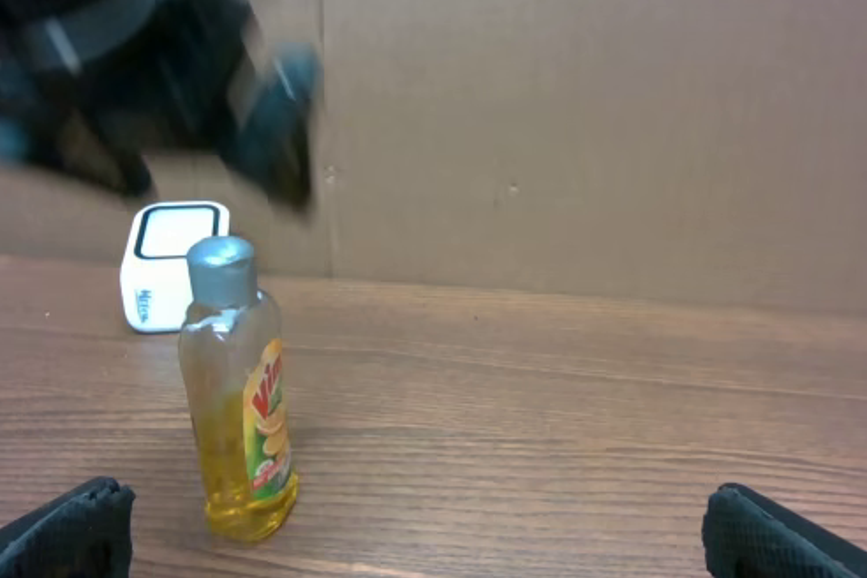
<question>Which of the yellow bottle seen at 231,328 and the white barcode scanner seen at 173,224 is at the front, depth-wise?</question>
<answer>Comparing the yellow bottle seen at 231,328 with the white barcode scanner seen at 173,224, the nearer to the camera is the yellow bottle.</answer>
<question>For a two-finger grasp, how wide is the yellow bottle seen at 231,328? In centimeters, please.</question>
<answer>Edge to edge, the yellow bottle seen at 231,328 spans 4.6 cm.</answer>
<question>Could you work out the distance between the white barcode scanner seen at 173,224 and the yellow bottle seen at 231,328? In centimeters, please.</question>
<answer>The distance of the white barcode scanner seen at 173,224 from the yellow bottle seen at 231,328 is about 32.7 cm.</answer>
